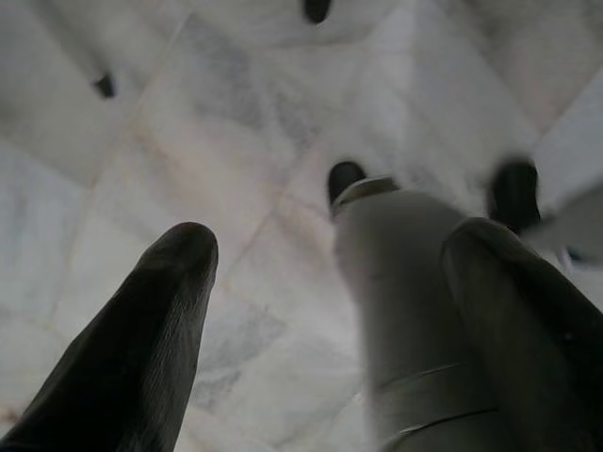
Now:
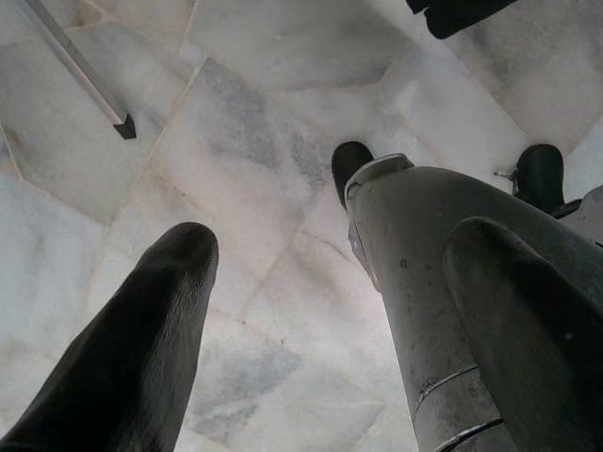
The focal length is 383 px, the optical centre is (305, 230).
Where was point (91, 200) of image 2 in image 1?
[73, 161]
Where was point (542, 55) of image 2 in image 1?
[534, 13]
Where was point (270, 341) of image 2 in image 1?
[255, 307]
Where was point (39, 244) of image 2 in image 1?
[19, 206]
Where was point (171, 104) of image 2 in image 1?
[154, 61]
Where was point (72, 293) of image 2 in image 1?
[54, 257]
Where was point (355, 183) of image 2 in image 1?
moved
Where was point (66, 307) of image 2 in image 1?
[48, 272]
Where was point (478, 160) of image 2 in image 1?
[466, 123]
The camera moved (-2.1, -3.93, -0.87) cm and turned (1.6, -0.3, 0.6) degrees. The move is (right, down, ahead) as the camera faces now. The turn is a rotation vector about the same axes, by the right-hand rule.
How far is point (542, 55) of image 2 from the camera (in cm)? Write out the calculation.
Match in image 1: (534, 13)
Lens distortion: small
With the camera's turn undone = (534, 13) rotated by (-1.6, 0.3, -0.6) degrees = (531, 24)
Disparity in y = 24 - 55 = -31 px
Pixels from centre = 24 - 230 = -206 px
Depth = (focal length * move down - pixels from centre * move ahead) / disparity = (383 * (-3.93) - (-206) * (-0.87)) / (-31) = (-1505.19 - 179.22) / (-31) = -1684.41 / (-31) = 54.3 cm
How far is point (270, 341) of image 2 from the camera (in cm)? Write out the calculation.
Match in image 1: (255, 307)
Lens distortion: small
With the camera's turn undone = (255, 307) rotated by (-1.6, 0.3, -0.6) degrees = (258, 319)
Disparity in y = 319 - 341 = -22 px
Pixels from centre = 319 - 230 = 89 px
Depth = (focal length * move down - pixels from centre * move ahead) / disparity = (383 * (-3.93) - 89 * (-0.87)) / (-22) = (-1505.19 - (-77.43)) / (-22) = -1427.76 / (-22) = 64.9 cm
